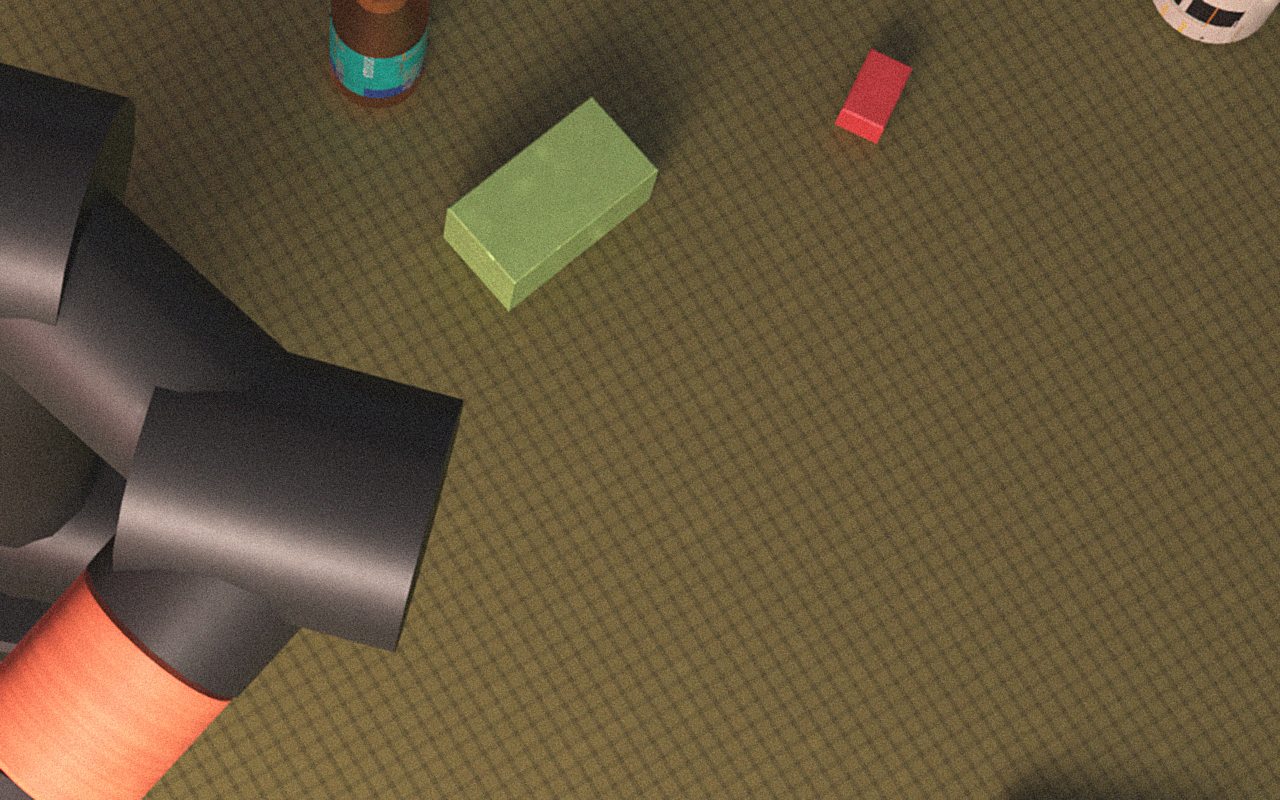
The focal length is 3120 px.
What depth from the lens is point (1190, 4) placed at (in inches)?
66.22

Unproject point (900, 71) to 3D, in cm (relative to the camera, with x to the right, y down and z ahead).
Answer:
(14.0, -17.6, 167.0)

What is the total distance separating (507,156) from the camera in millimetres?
1657

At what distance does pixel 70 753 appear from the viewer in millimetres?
1122

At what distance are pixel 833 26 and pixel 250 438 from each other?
68.1 centimetres

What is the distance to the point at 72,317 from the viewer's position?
1.10 metres

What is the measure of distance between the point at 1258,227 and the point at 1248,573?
0.19 meters

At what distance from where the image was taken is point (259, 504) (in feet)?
3.60

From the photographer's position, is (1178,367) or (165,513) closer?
(165,513)

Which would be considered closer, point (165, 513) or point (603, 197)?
point (165, 513)

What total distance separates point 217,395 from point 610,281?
558 millimetres

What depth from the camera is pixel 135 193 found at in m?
1.63

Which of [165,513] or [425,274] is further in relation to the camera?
[425,274]

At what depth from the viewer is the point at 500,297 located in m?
1.63

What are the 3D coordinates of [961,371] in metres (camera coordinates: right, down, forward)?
(0.170, -0.015, 1.650)

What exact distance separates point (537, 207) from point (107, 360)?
52.6 centimetres

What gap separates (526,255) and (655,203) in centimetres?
9.7

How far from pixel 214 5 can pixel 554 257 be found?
0.24 meters

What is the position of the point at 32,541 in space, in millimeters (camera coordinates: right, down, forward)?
(-278, 65, 1427)

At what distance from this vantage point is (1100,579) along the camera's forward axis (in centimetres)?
162.6

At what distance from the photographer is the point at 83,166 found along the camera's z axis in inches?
42.73
